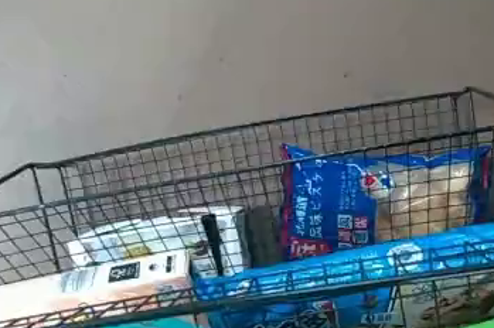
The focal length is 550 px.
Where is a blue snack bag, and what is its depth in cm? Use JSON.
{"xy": [344, 202], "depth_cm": 48.4}
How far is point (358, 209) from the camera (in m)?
0.484
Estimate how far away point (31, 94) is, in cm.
54.0
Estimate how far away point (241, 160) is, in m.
0.541
